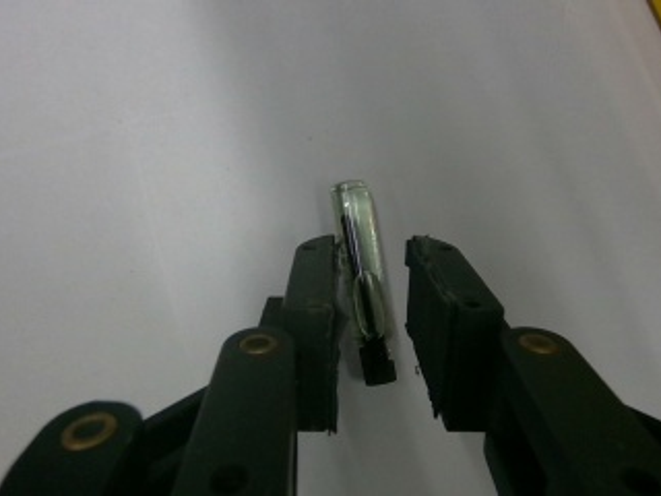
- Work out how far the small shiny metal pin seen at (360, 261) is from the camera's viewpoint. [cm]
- 9.5 centimetres
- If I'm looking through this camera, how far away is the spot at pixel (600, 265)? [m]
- 0.128 metres
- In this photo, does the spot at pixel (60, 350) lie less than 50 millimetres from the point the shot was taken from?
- no
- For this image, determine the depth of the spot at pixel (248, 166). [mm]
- 125 millimetres
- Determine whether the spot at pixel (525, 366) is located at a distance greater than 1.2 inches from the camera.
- yes
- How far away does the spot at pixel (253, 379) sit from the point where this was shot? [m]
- 0.061 metres
